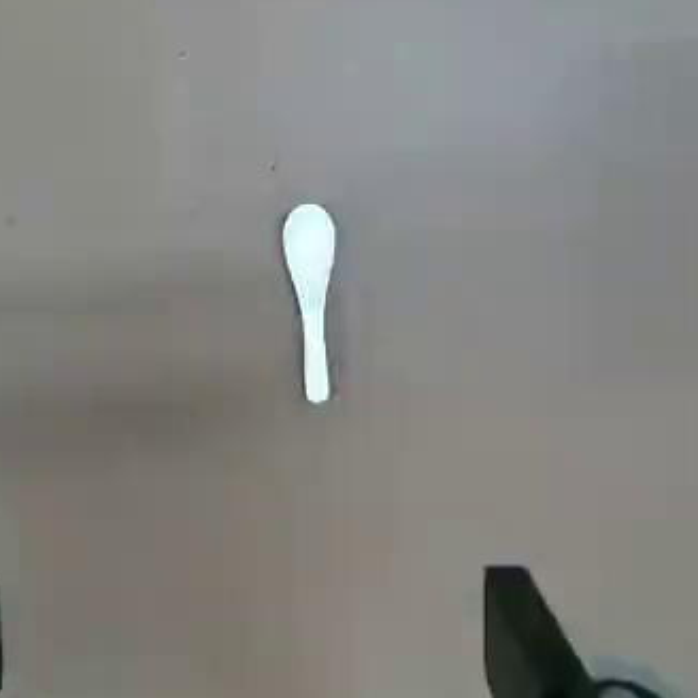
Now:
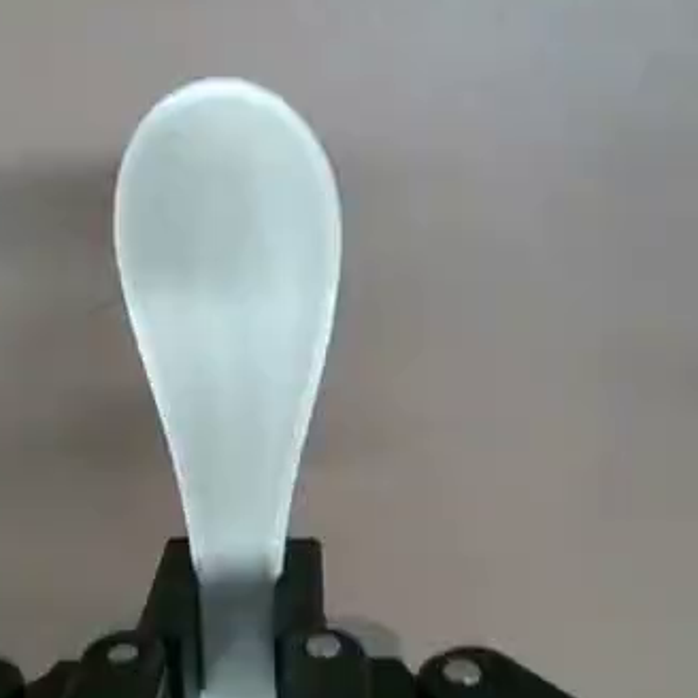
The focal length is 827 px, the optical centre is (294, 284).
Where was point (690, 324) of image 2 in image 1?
[481, 230]
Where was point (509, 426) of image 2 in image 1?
[388, 286]
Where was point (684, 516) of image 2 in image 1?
[484, 338]
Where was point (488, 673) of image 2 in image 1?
on the gripper
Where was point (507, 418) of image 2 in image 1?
[387, 281]
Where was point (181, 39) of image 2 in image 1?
[217, 80]
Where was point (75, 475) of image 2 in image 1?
[153, 314]
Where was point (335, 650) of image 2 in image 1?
on the gripper
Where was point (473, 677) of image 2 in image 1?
on the gripper
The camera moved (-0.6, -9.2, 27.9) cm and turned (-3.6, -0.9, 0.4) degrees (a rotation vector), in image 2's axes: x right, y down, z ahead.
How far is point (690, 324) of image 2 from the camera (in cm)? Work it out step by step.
In image 1: (481, 230)
Lens distortion: small
Corrected for the turn = (481, 230) rotated by (3.6, 0.9, -0.4) degrees = (495, 176)
Parallax in x = 495 − 690 = -195 px
Pixels from centre = 495 − 294 = 201 px
Depth = (focal length × move right − pixels from centre × move ahead) ÷ parallax = (827 × (-0.6) − 201 × 27.9) ÷ (-195) = (-496.2 − 5607.9) ÷ (-195) = -6104.1 ÷ (-195) = 31.3 cm
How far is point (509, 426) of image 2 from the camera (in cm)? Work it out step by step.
In image 1: (388, 286)
Lens distortion: small
Corrected for the turn = (388, 286) rotated by (3.6, 0.9, -0.4) degrees = (401, 233)
Parallax in y = 233 − 426 = -193 px
Pixels from centre = 233 − 284 = -51 px
Depth = (focal length × move down − pixels from centre × move ahead) ÷ parallax = (827 × (-9.2) − (-51) × 27.9) ÷ (-193) = (-7608.4 − (-1422.9)) ÷ (-193) = -6185.5 ÷ (-193) = 32.0 cm
